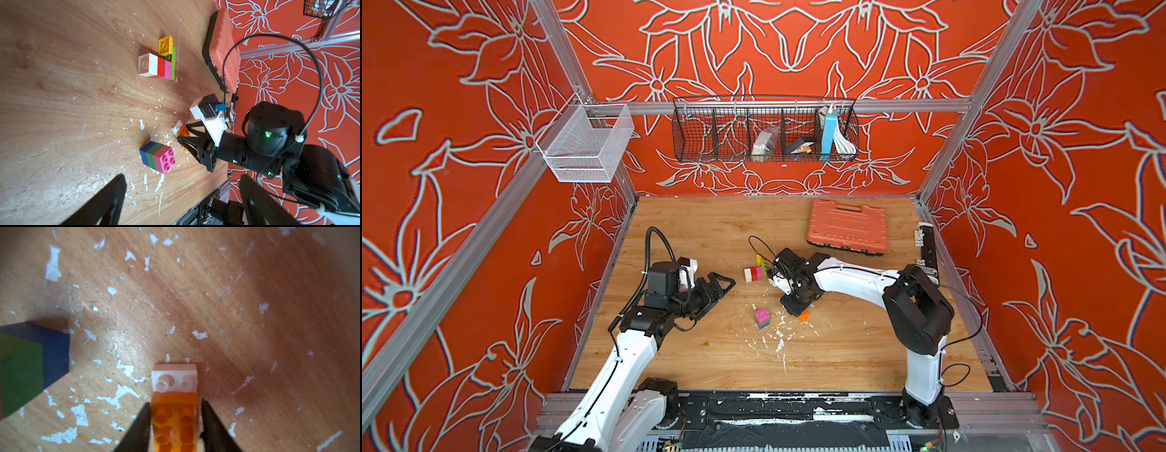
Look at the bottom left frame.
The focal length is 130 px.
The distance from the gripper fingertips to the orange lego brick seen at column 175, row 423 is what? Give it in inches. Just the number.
0.5

